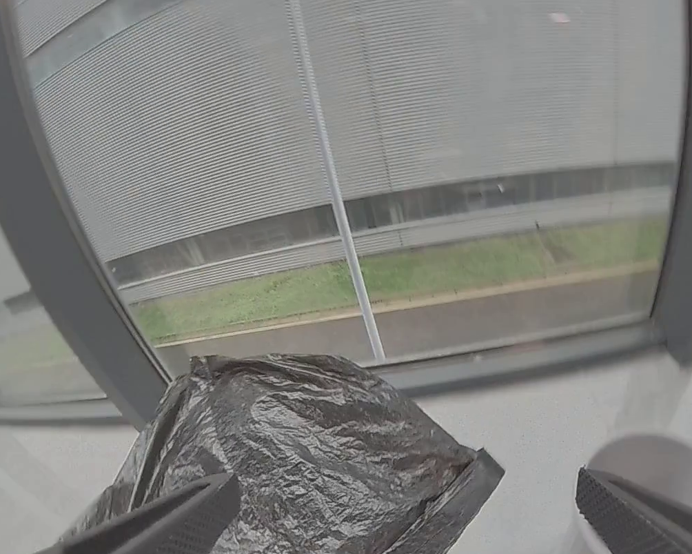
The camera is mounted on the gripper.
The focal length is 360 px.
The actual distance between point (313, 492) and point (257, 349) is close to 74.5 cm.
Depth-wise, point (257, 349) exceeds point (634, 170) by 33.4 cm.
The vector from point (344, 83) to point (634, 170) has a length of 61.9 cm.
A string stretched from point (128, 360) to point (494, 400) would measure 93.8 cm.
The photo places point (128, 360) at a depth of 88.3 cm.
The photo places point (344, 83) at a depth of 60.9 cm.
